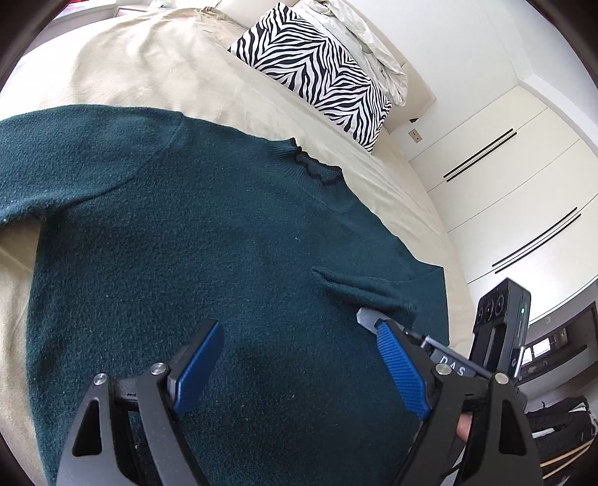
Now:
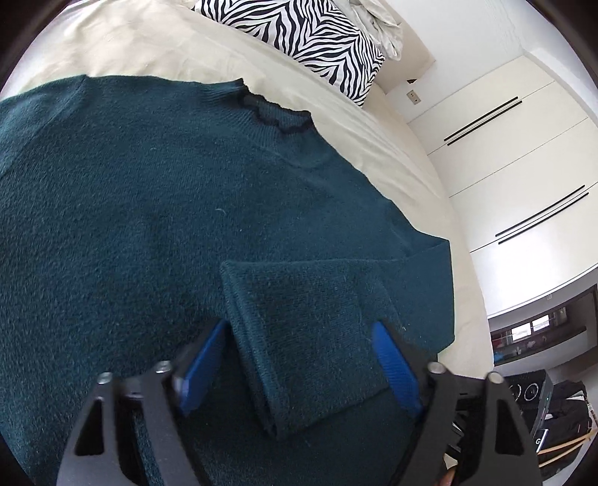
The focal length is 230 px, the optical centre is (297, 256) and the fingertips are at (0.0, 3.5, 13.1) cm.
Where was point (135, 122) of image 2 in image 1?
[231, 166]
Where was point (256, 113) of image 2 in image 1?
[306, 168]
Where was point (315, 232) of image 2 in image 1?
[349, 259]
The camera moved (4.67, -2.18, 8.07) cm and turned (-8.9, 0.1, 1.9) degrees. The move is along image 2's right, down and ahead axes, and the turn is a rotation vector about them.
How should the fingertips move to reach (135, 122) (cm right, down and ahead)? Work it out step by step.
Match in image 1: (231, 166)
Lens distortion: too large to triangulate
Estimated depth ≈ 11.2 cm
Right of the camera ≈ -11.7 cm
Down from the camera ≈ -9.7 cm
Offset = (right, down, depth) - fingertips = (-11.7, -9.7, 11.2) - (0.0, 3.5, 13.1) = (-11.7, -13.2, -1.9) cm
Would closing now pinch that exact spot? no
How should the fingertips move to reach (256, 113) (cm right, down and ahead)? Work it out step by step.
Match in image 1: (306, 168)
Lens distortion: too large to triangulate
Estimated depth ≈ 19.7 cm
Right of the camera ≈ -4.2 cm
Down from the camera ≈ -14.6 cm
Offset = (right, down, depth) - fingertips = (-4.2, -14.6, 19.7) - (0.0, 3.5, 13.1) = (-4.2, -18.1, 6.6) cm
Would closing now pinch that exact spot? no
